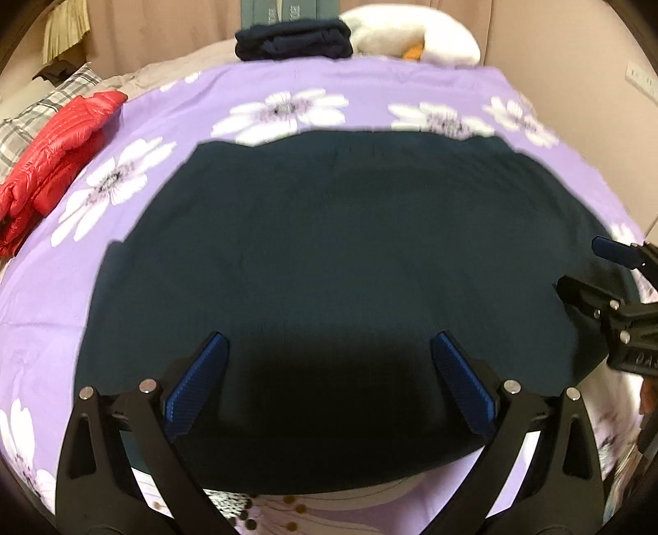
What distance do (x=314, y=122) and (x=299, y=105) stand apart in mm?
99

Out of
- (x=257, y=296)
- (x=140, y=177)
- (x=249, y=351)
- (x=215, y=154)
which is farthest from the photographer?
(x=140, y=177)

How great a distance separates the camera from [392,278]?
151 millimetres

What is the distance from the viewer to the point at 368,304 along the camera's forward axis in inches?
5.50

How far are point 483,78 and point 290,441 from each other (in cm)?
92.5

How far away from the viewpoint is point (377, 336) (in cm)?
12.7

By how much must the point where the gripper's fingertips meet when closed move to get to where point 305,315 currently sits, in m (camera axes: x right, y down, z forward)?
(-0.012, -0.006, 0.004)

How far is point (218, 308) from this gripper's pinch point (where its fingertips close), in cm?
6.5

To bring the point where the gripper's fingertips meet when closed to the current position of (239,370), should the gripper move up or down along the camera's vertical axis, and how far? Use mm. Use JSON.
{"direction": "down", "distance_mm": 20}

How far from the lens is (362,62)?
0.499 m

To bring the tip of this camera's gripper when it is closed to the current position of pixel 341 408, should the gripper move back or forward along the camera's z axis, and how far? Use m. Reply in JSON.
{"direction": "back", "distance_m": 0.027}

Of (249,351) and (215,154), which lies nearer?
(249,351)

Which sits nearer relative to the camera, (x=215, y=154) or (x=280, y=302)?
(x=280, y=302)

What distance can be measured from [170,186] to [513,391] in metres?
0.296

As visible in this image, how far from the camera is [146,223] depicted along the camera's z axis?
0.180 meters

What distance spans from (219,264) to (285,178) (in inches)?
3.90

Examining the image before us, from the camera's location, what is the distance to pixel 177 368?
0.248 ft

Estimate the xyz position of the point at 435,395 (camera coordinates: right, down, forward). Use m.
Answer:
(0.053, 0.066, 0.104)

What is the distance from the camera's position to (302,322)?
132mm

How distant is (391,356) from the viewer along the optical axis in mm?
120

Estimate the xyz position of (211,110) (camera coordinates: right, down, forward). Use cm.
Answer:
(-24.6, -31.9, 42.2)

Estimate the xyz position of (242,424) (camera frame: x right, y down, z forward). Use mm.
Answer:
(-41, 77, 97)

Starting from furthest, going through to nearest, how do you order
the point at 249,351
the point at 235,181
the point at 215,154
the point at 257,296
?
the point at 215,154, the point at 235,181, the point at 257,296, the point at 249,351

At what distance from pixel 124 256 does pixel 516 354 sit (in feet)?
0.977

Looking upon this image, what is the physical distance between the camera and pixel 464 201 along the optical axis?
192mm

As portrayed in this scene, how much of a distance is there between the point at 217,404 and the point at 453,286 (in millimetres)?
153

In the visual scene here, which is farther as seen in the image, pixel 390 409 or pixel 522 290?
pixel 522 290
